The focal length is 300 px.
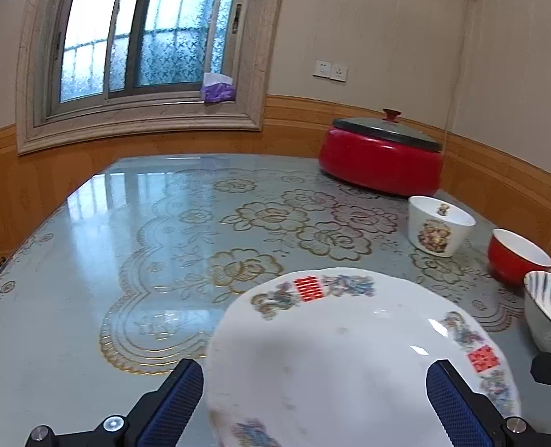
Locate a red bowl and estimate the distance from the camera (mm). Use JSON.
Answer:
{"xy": [516, 255], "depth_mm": 306}

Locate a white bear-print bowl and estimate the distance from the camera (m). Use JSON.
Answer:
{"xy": [438, 226], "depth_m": 0.366}

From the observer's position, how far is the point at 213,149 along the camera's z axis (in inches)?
56.29

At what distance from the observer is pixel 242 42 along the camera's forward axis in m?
1.270

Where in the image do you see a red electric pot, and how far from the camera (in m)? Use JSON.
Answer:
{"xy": [381, 153], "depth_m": 0.608}

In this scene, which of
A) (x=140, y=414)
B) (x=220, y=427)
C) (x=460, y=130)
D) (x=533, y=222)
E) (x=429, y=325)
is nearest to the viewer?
(x=140, y=414)

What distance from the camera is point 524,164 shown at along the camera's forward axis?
1030mm

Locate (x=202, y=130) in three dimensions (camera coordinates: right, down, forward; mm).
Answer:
(-361, -465, 1381)

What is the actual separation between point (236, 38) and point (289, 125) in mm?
558

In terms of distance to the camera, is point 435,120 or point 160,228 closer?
point 160,228

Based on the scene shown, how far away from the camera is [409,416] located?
14.6 centimetres

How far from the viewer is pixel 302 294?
0.720ft

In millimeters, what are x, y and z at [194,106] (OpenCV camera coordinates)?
(-404, -583, 1342)

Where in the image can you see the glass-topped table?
(123, 255)

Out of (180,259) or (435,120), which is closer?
(180,259)

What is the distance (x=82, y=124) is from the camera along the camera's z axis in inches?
49.20

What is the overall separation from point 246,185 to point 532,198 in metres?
1.284

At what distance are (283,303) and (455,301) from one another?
22.7 cm

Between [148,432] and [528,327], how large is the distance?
15.96 inches

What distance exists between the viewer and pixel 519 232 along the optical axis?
1.054m

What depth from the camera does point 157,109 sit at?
1313 millimetres
